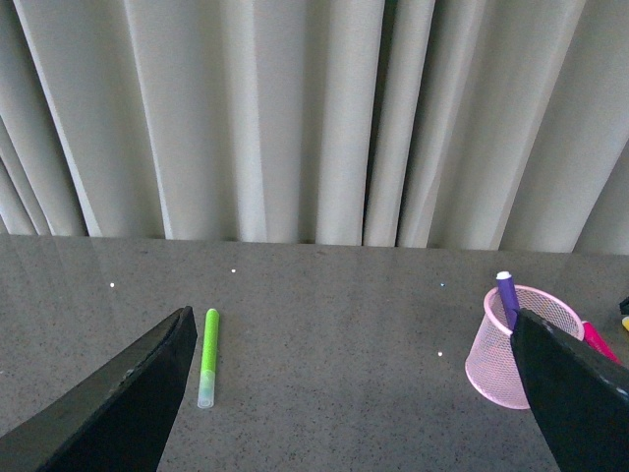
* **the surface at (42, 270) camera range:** 56.6 centimeters
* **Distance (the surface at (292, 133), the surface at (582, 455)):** 53.7 centimeters
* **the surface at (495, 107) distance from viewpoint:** 56.7 centimeters
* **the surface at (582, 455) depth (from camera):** 7.7 centimeters
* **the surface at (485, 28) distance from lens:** 50.4 centimeters
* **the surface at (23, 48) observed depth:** 50.0 centimeters
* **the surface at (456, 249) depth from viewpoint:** 70.9 centimeters
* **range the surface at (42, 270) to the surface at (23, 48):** 29.9 centimeters
